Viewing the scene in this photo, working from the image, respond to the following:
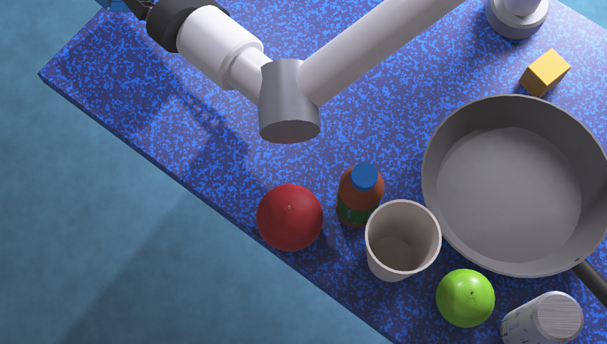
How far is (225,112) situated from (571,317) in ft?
1.631

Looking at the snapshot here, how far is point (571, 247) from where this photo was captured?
873 millimetres

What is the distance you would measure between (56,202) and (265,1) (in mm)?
805

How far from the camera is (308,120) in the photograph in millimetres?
704

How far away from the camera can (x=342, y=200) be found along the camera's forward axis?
0.829 m

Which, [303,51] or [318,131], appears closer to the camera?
[318,131]

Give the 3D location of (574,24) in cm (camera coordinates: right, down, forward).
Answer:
(38.3, -20.9, 100.1)

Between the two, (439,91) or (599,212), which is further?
(439,91)

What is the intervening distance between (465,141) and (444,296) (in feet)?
0.732

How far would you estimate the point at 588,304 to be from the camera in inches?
34.17

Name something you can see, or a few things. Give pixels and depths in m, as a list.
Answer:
- block [544, 74]: 0.925 m
- bottle [358, 194]: 0.803 m

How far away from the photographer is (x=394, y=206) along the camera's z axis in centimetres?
80.5

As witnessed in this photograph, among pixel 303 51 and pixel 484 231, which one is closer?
pixel 484 231

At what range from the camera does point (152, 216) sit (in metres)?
1.557

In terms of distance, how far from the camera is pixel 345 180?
814 millimetres

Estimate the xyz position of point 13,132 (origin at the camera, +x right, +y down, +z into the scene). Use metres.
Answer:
(-0.665, -0.091, 1.621)

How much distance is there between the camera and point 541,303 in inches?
28.90

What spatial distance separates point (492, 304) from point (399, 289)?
115 mm
